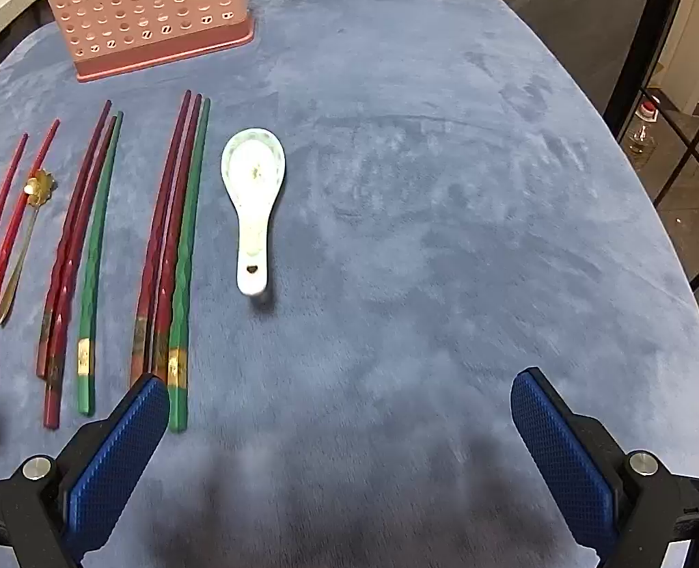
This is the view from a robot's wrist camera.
Q: 10 centimeters: is point [22, 247] farther than that from the camera? (Y/N)
A: Y.
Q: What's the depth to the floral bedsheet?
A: Floral bedsheet not found.
Q: Work out which of point [561, 256] and point [285, 558] is closer to the camera.
A: Point [285, 558].
Q: Can you see a ceramic spoon? (Y/N)
A: Y.
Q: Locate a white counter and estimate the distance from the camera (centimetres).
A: Not found.
